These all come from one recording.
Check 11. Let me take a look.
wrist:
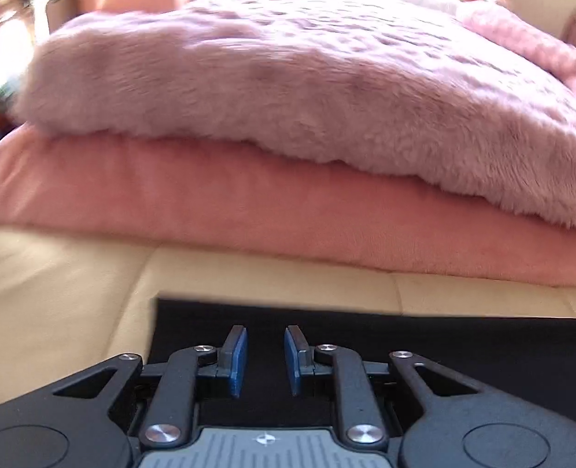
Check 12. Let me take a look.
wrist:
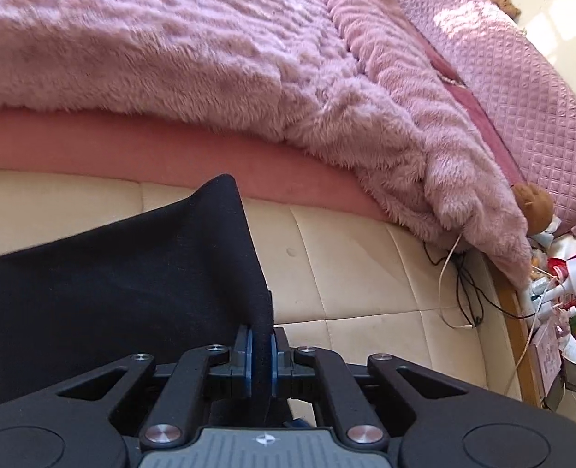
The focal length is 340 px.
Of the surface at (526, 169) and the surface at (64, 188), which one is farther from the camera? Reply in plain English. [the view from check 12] Probably the surface at (526, 169).
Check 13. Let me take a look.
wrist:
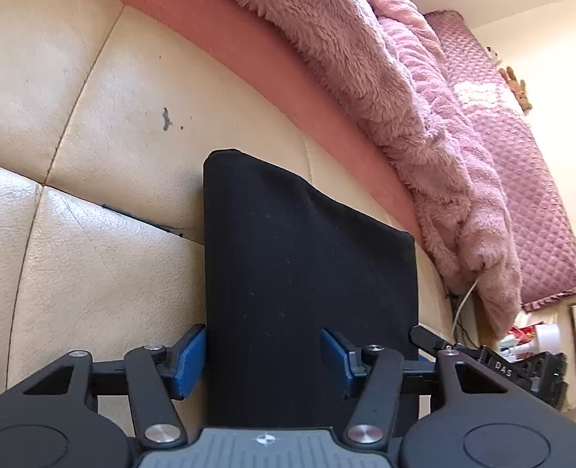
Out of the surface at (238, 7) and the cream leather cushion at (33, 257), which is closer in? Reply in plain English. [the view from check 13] The cream leather cushion at (33, 257), by the look of it.
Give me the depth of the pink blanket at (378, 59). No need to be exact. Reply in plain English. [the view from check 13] Roughly 0.37 metres from the viewpoint.
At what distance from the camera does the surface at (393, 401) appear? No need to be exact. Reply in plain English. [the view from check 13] Its depth is about 0.07 metres.
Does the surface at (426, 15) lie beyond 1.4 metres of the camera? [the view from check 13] Yes
